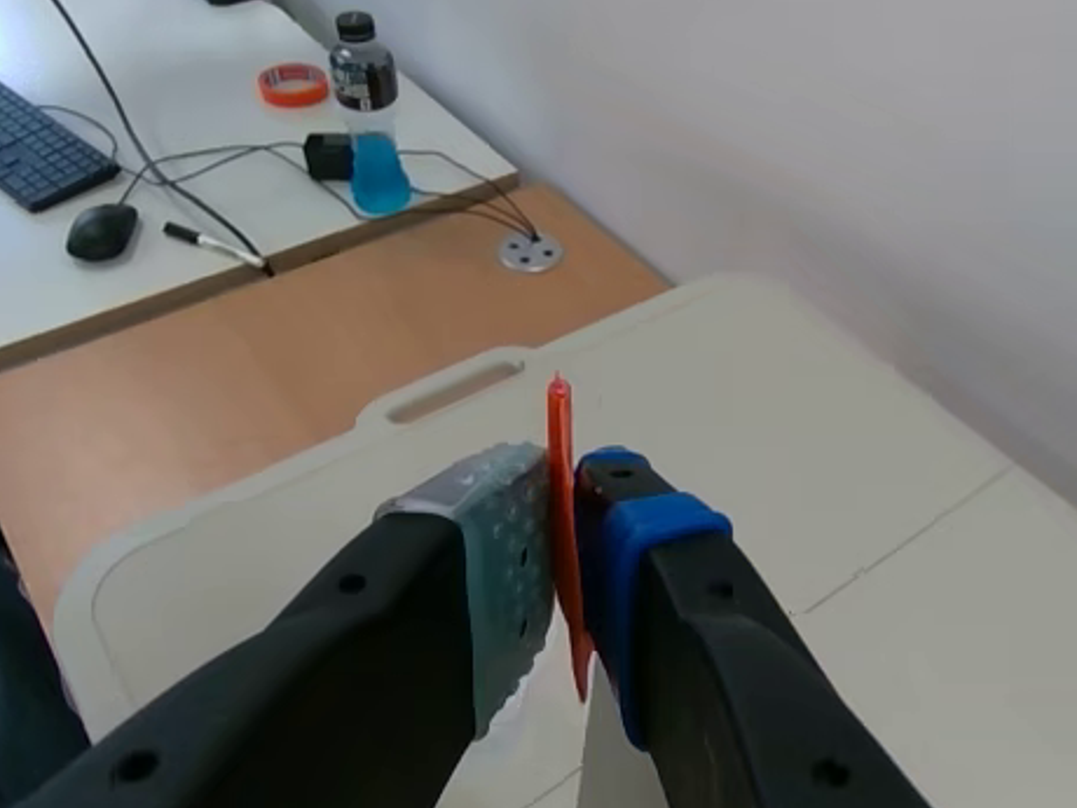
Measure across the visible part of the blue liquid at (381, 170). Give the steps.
True span ≈ 9.3 cm
Endpoints: (381, 134), (381, 214)
Span in pixels = 214 − 134 = 80 px
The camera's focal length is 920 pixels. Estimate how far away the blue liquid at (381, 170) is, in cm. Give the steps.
Distance from the camera = focal length × true span ÷ span in pixels = 920 × 9.3 ÷ 80 = 107.0 cm
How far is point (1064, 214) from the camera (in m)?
0.654
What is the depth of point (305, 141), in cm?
113.3
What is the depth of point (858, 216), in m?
0.809
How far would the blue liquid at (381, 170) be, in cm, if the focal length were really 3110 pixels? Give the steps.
Distance from the camera = focal length × true span ÷ span in pixels = 3110 × 9.3 ÷ 80 = 361.5 cm
